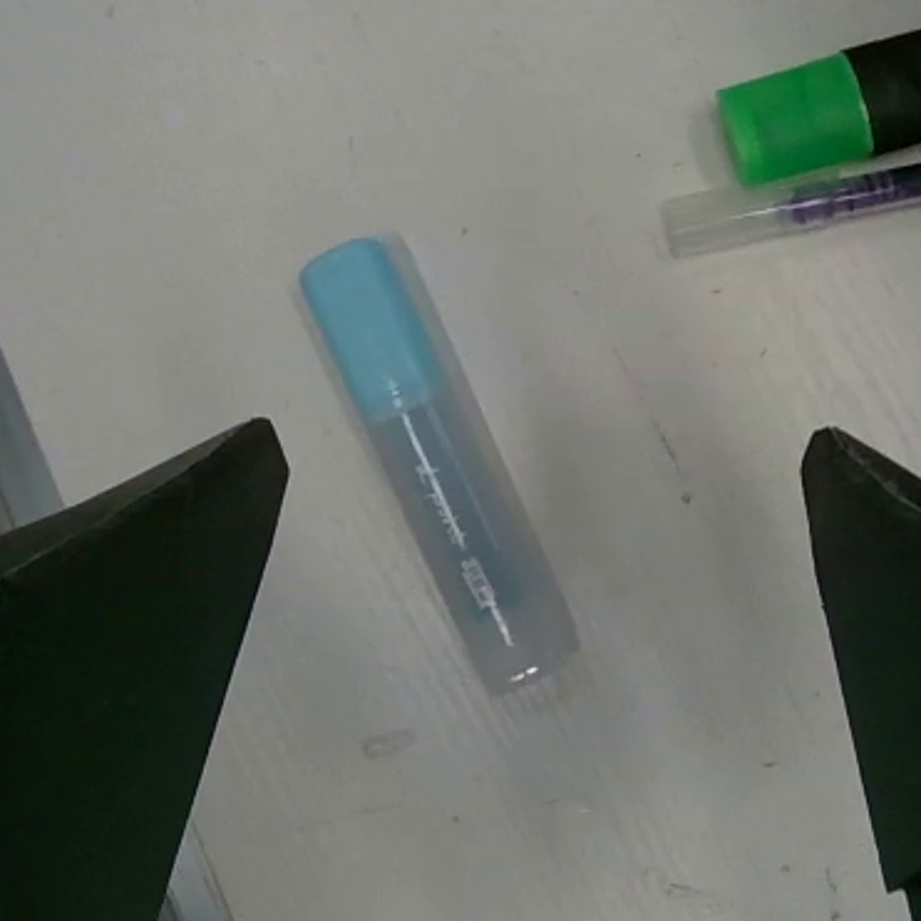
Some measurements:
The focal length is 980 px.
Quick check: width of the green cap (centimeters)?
3.3

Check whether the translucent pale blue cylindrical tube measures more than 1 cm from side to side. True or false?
True.

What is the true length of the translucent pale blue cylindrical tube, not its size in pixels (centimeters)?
12.1

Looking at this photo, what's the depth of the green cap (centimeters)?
23.7

